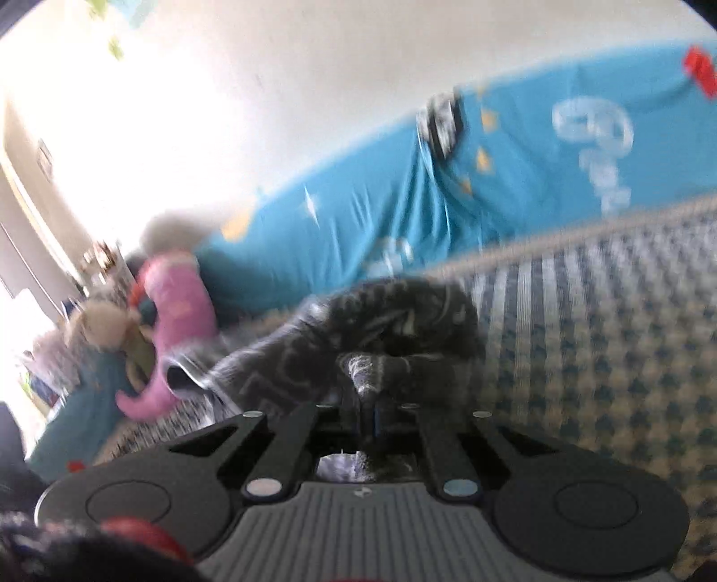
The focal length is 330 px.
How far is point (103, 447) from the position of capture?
47.3 centimetres

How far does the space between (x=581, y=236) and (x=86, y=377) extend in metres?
0.856

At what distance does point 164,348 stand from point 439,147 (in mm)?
502

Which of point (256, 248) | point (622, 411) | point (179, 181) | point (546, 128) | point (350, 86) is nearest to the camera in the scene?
point (622, 411)

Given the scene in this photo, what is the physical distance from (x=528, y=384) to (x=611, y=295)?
10.6 cm

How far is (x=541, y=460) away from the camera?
0.060 meters

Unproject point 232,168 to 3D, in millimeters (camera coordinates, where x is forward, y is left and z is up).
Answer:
(540, 240, 262)

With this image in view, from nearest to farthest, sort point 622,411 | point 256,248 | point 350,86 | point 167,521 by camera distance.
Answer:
point 167,521
point 622,411
point 350,86
point 256,248

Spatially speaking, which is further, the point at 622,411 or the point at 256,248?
the point at 256,248

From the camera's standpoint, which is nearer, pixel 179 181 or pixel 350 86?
pixel 350 86

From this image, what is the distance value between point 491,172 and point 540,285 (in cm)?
12.8

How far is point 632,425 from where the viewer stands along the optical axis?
145 mm

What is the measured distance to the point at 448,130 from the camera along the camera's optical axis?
0.311 meters

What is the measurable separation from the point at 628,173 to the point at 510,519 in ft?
1.136

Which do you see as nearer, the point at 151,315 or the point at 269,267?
the point at 269,267

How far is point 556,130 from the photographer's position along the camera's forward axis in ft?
0.828

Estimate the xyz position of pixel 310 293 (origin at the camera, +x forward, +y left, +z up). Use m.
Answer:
(0.506, 0.080, 0.028)

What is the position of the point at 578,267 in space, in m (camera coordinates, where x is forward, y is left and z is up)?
(0.257, -0.195, 0.039)

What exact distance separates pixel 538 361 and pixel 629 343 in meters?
0.073

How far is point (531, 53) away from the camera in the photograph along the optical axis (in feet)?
0.887

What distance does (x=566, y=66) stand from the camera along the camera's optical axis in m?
0.226

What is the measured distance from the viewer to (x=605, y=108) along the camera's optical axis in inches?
8.40

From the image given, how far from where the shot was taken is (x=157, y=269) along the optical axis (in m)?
0.559
